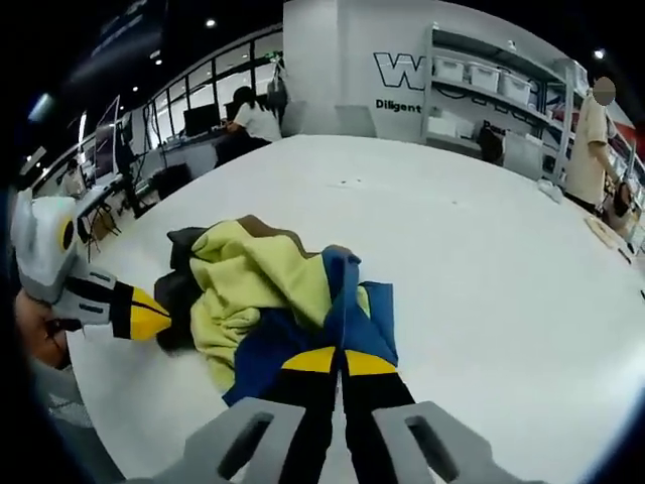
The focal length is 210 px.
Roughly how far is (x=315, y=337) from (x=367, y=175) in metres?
0.41

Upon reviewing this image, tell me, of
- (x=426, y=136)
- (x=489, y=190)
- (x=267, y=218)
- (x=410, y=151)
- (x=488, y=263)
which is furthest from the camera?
(x=426, y=136)

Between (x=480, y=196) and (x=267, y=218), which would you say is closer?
(x=267, y=218)

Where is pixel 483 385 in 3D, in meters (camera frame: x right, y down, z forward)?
(0.126, 0.112, 0.121)

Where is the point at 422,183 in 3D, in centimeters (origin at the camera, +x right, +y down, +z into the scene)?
(19.8, -15.8, 43.2)

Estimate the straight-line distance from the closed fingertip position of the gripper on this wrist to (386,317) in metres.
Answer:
0.05

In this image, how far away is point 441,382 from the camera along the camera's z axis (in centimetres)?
13.2

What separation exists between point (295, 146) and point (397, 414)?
2.769 feet

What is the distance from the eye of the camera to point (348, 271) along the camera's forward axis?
157 mm

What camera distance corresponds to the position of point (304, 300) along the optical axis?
14.2 cm

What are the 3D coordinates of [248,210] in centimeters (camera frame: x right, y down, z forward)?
(-15.2, -7.6, 35.0)

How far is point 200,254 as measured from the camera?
0.18 m

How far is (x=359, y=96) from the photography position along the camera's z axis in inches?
77.63

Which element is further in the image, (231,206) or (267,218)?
(231,206)

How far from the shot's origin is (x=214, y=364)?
0.12m

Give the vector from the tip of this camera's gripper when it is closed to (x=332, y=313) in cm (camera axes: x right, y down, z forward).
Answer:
(-1.3, -1.7, 0.4)

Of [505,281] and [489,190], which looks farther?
[489,190]

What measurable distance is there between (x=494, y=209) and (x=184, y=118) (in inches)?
117.06

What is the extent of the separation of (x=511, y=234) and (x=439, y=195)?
0.553 ft

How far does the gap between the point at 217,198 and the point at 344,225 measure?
0.30 m

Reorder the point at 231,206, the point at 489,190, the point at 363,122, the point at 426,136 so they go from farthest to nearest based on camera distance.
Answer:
the point at 363,122, the point at 426,136, the point at 489,190, the point at 231,206

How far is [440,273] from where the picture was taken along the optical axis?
0.737 feet

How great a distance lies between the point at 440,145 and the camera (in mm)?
1629

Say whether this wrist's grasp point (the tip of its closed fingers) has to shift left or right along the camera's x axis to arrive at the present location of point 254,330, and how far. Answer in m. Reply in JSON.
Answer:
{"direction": "left", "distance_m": 0.066}

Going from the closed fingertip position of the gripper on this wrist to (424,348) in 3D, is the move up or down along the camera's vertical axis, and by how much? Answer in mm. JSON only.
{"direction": "down", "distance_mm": 26}

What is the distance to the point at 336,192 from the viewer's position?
38.9 cm

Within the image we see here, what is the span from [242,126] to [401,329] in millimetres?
2013
